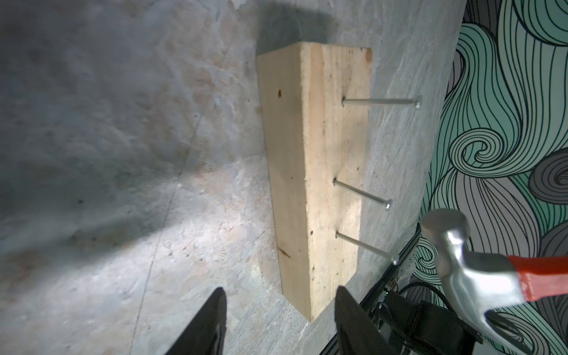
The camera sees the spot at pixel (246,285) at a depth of 7 inches.
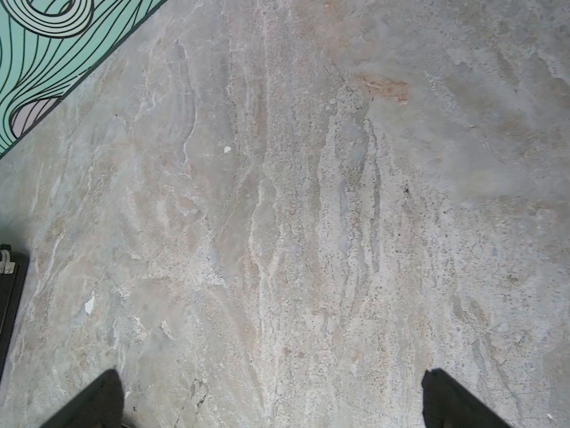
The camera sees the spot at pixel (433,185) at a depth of 10 inches.
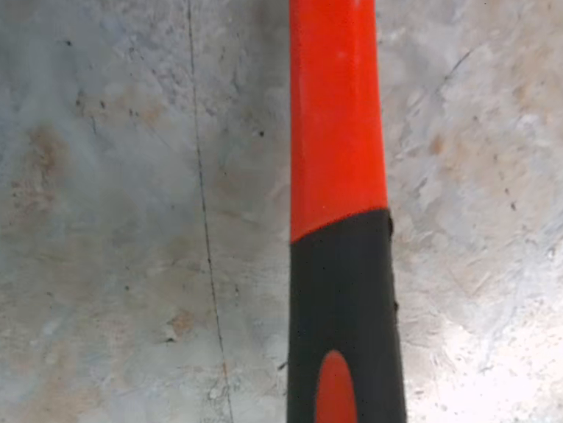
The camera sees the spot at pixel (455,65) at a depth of 5 inches.
